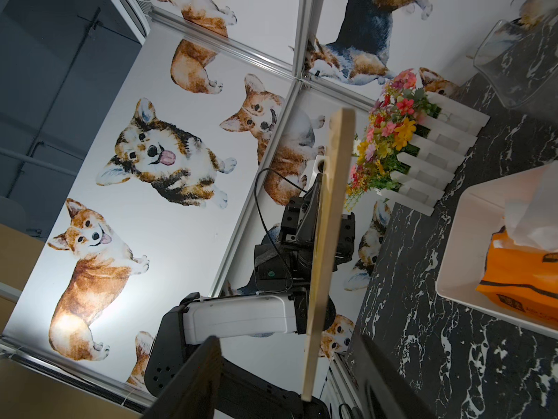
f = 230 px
[request] Between the spot at [551, 343] and the spot at [404, 32], which is at greater depth?
[reply] It's the spot at [404, 32].
[request] Please tell me whether the spot at [181, 108] or the spot at [490, 275] is farther from the camera.
[reply] The spot at [181, 108].
[request] Does the spot at [544, 348] appear closer to the camera than the spot at [517, 116] in this picture? Yes or no?
[reply] yes
